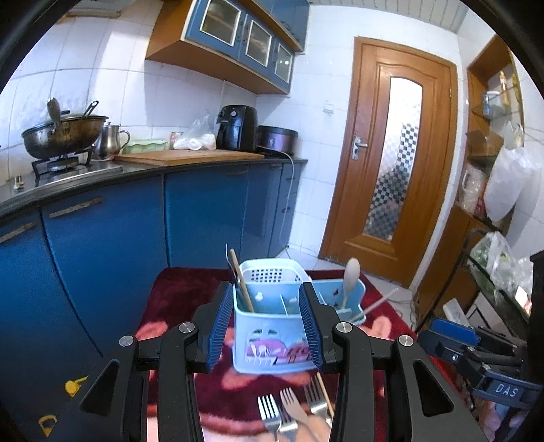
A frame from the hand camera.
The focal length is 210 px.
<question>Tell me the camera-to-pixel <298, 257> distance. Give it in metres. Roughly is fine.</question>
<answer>1.7 m.</answer>
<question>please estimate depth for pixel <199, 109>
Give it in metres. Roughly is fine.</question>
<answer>1.1 m.</answer>
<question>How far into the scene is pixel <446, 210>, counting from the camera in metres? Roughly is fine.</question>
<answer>1.1 m.</answer>
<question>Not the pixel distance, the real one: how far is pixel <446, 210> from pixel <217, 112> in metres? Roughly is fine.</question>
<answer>1.8 m.</answer>
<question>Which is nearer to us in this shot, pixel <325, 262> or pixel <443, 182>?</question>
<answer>Pixel <443, 182>.</answer>
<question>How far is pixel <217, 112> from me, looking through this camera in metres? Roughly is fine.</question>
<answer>1.3 m.</answer>
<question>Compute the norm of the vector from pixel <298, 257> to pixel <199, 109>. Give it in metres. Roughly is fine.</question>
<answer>1.4 m.</answer>
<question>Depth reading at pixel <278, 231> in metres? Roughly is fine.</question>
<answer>1.6 m.</answer>
